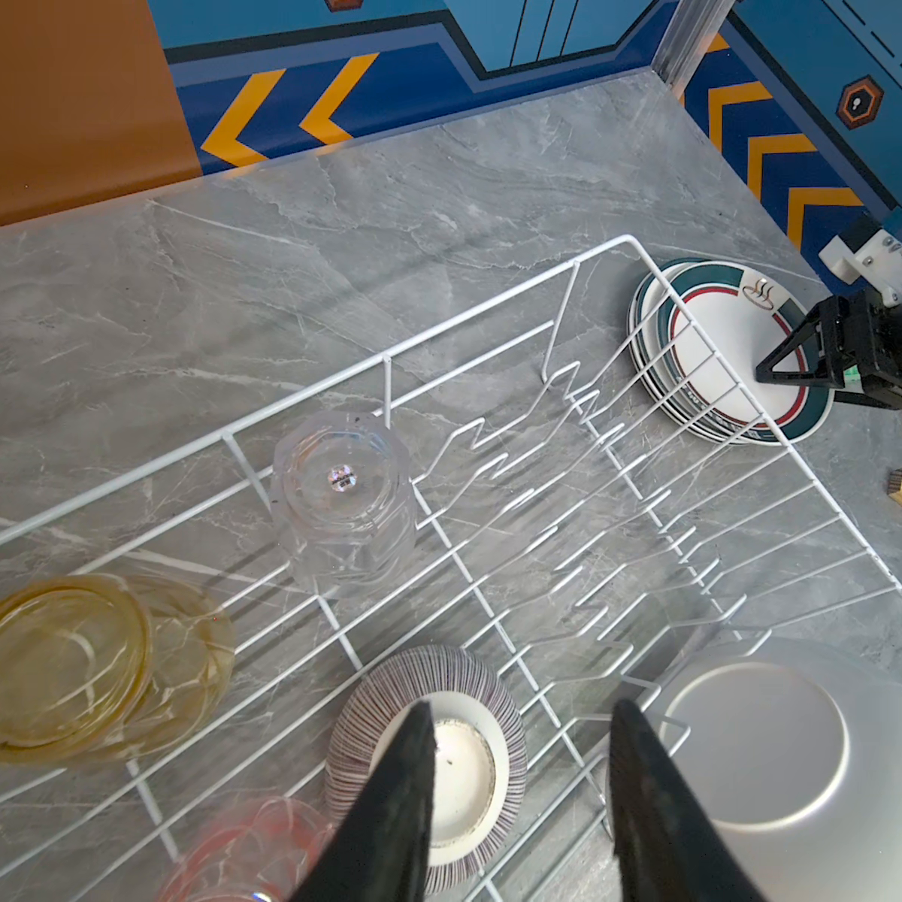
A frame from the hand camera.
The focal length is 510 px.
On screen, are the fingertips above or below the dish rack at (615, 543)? below
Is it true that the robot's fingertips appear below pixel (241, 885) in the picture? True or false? false
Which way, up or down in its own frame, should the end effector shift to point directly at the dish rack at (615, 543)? down
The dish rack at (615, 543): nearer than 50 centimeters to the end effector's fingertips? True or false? true
